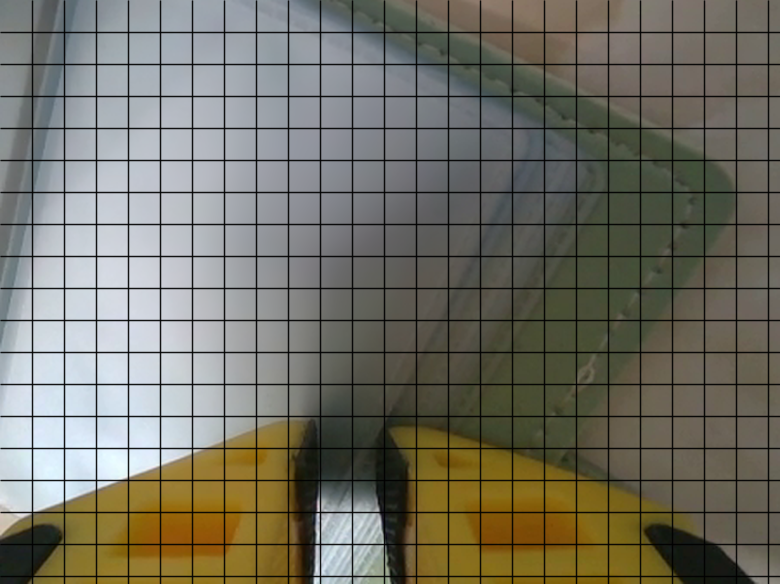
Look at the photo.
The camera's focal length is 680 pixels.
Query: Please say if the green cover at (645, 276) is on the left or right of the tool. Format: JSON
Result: {"answer": "right"}
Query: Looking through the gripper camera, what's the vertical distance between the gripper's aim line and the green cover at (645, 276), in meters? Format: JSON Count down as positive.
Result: {"down_m": -0.031}
